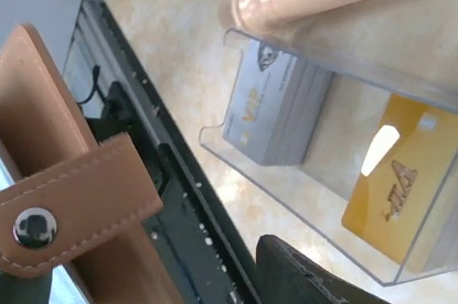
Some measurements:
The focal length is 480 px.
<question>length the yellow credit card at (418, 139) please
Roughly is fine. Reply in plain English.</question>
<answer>In the real world, the longest dimension of the yellow credit card at (418, 139) is about 8 cm.</answer>
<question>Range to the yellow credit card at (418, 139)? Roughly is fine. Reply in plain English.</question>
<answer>The yellow credit card at (418, 139) has a depth from the camera of 25 cm.</answer>
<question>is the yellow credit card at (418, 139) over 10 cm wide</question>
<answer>nope</answer>
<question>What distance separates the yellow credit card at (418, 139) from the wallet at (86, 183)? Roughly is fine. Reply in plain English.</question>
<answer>The direct distance between the yellow credit card at (418, 139) and the wallet at (86, 183) works out to 20 cm.</answer>
